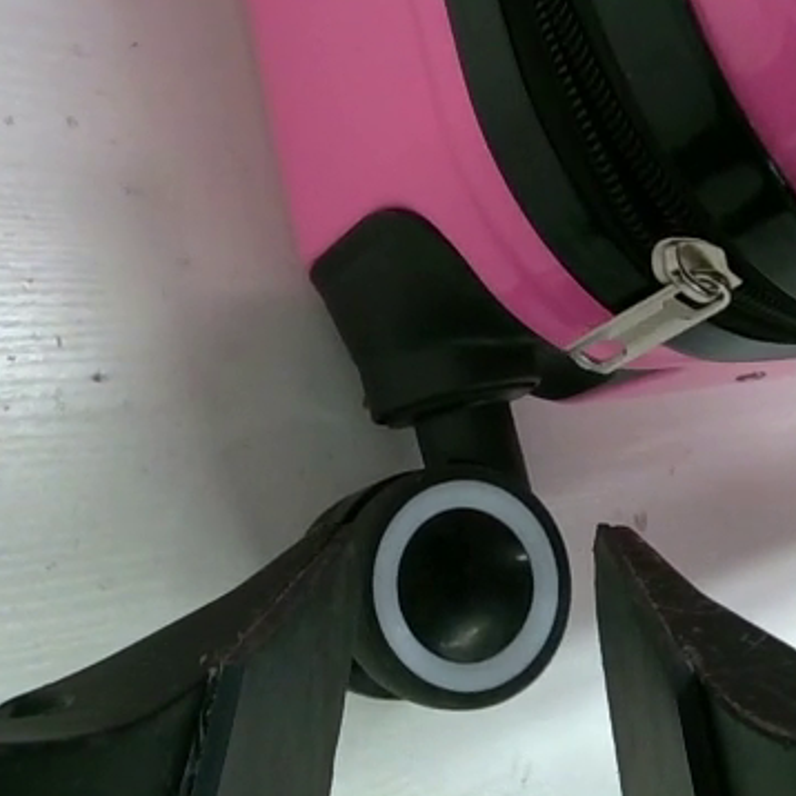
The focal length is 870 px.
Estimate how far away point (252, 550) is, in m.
0.210
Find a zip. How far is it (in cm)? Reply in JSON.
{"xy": [650, 210], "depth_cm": 14.3}
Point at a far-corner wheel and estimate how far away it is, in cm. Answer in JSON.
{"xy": [463, 579], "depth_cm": 19.3}
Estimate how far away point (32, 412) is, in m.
0.186
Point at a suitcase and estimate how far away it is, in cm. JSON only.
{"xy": [621, 145], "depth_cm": 13.9}
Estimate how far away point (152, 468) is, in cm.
19.9
